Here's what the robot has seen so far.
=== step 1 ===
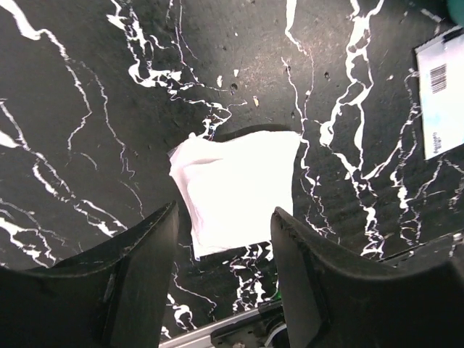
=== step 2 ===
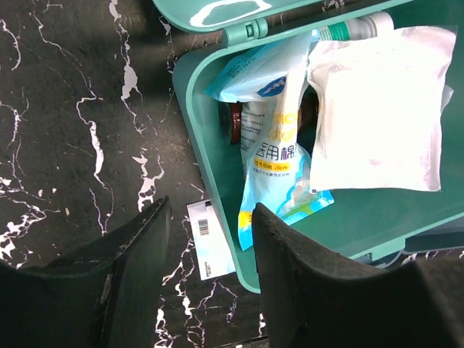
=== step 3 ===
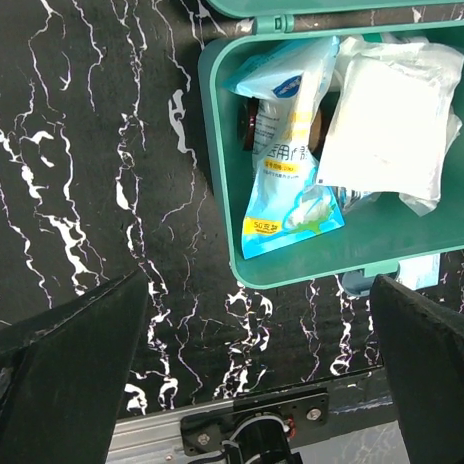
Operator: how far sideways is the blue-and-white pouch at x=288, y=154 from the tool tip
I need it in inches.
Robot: right: 0.8
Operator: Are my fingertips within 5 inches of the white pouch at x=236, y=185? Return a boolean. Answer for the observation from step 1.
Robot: True
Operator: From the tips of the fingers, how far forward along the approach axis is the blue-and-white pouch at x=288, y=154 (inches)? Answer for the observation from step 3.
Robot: 4.9
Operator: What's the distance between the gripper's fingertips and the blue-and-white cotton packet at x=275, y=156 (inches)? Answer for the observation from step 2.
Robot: 2.8
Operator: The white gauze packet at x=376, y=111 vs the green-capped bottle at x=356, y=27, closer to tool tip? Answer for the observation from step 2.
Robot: white gauze packet
